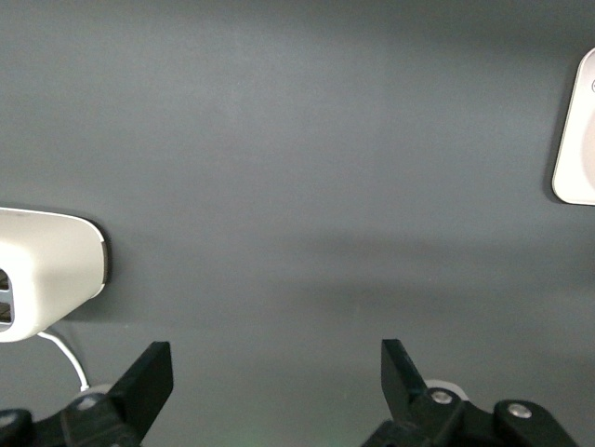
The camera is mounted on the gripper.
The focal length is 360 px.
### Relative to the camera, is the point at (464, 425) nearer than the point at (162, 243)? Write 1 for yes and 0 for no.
1

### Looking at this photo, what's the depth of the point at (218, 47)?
50.2 cm

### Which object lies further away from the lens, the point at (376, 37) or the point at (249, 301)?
the point at (249, 301)

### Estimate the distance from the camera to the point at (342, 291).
58.2 cm

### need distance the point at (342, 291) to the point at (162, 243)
29.7 cm

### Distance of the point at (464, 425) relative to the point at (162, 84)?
54.7 cm

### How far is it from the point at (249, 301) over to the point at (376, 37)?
43.6 cm

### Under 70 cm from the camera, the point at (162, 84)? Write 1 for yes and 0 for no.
1

